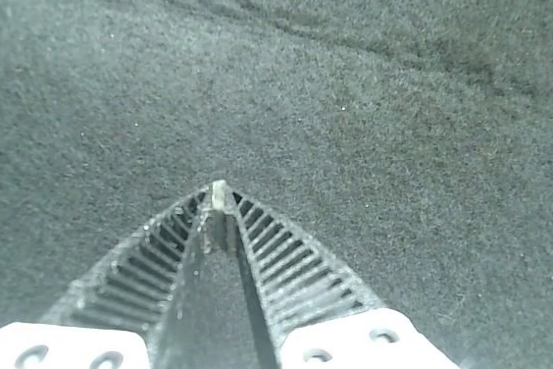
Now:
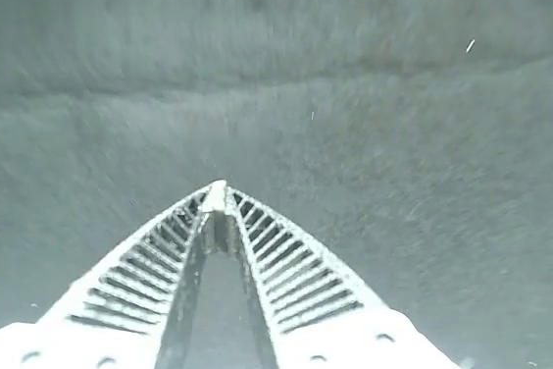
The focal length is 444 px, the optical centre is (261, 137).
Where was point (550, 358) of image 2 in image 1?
out of view
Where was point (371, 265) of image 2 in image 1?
hidden
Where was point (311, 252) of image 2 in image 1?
on the gripper
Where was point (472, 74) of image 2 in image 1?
out of view
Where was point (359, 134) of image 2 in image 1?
[438, 121]
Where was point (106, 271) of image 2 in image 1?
on the gripper
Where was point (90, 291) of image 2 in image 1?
on the gripper
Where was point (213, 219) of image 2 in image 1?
moved
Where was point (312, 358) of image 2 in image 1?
moved
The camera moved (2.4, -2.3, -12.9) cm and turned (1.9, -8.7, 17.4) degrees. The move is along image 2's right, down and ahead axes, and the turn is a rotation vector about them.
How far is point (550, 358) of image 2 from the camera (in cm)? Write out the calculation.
In image 1: out of view, so can't triangulate
Depth ≈ 25.9 cm
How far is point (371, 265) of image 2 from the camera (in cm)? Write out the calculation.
In image 1: hidden, so can't triangulate
Depth ≈ 26.8 cm
